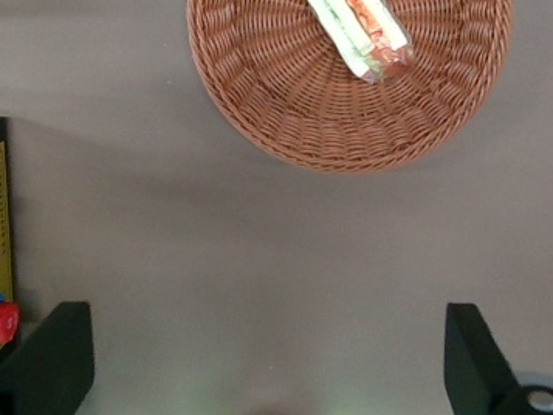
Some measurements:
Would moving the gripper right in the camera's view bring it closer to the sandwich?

yes

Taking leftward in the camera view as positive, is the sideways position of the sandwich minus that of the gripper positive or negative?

negative

